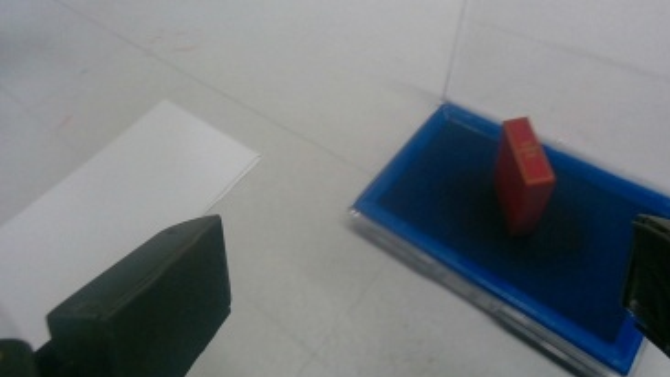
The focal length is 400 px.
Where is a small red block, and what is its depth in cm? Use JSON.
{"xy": [522, 172], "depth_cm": 14.5}
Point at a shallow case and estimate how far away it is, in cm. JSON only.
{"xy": [458, 251], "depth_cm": 17.8}
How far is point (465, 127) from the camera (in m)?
0.216
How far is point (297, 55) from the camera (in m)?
0.292
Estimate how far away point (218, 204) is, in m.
0.229
